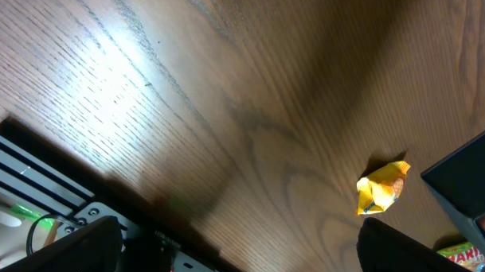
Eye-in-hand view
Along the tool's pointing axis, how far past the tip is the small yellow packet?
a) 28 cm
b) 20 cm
b
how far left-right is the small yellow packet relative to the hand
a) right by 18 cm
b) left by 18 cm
a
